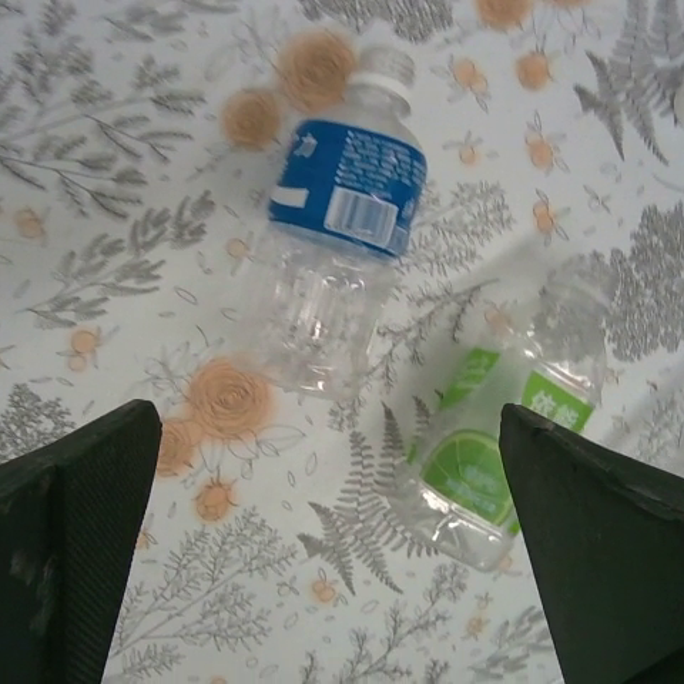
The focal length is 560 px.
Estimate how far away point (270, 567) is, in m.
0.306
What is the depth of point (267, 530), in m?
0.304
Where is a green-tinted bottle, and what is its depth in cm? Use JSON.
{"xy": [468, 473], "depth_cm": 25.8}
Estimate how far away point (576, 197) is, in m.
0.310
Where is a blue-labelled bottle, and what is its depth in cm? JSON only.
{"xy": [342, 214], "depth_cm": 23.0}
